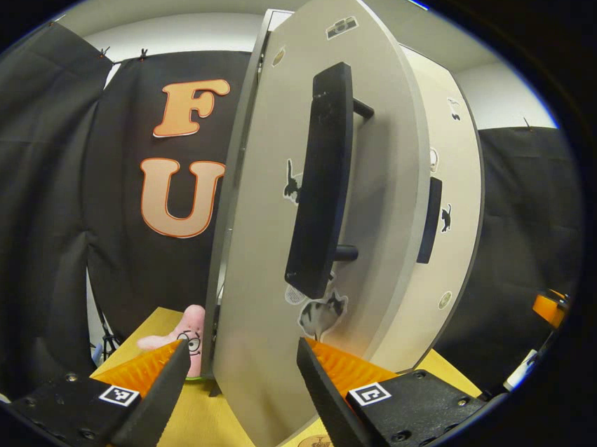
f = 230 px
Depth comparison of pixel (99, 258) and the pink star plush near (185, 333): the farther is pixel (99, 258).
Looking through the camera, pixel (82, 271) is about 54.8 centimetres away.
Along the camera's viewing axis, pixel (195, 148) is 69.3 centimetres out.
For pixel (189, 383) versus pixel (151, 180), the deeper object is pixel (151, 180).
